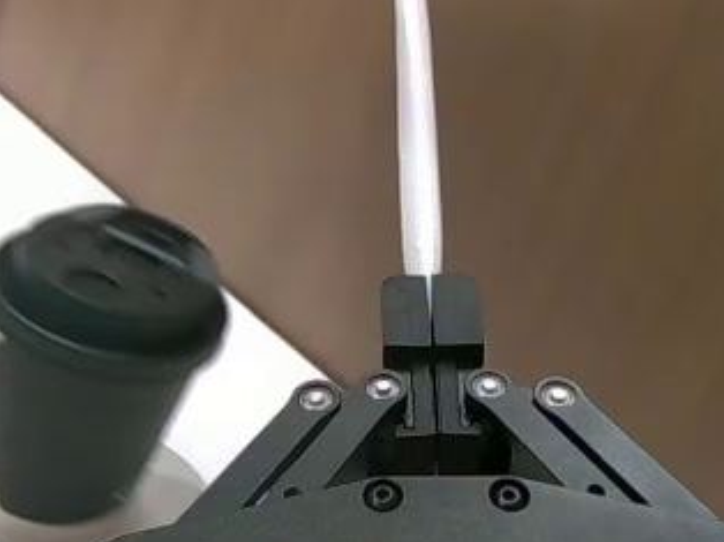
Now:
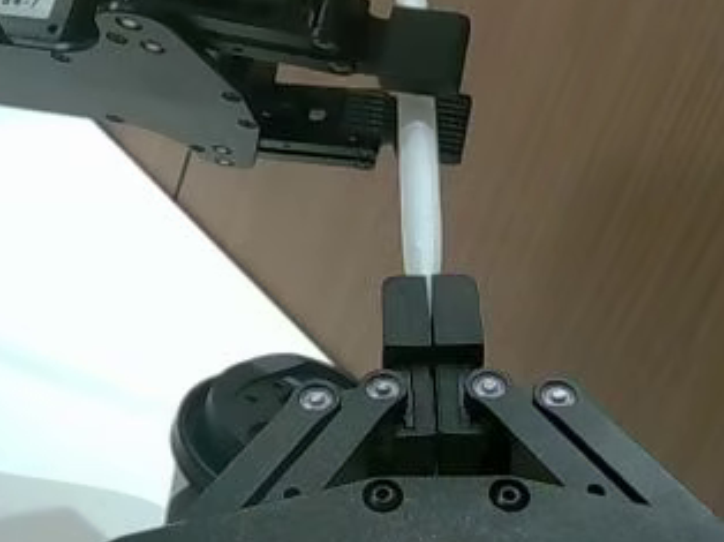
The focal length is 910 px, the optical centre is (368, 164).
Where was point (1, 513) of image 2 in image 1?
out of view
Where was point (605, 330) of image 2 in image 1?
hidden
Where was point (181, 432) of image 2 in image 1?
out of view
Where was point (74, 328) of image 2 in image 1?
out of view
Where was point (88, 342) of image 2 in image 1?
out of view
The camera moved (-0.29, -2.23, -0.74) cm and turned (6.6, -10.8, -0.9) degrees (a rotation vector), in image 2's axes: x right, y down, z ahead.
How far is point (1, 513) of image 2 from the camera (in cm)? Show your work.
Match in image 1: out of view, so can't triangulate
Depth ~ 38.9 cm
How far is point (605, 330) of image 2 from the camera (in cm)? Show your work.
Match in image 1: hidden, so can't triangulate
Depth ~ 45.7 cm
